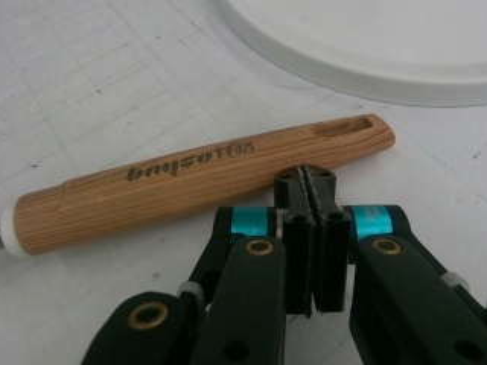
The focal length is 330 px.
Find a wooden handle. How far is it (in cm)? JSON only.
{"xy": [143, 193], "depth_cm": 10.0}
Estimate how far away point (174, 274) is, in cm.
10.4
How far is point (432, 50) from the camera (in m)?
0.129
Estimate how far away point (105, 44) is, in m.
0.158
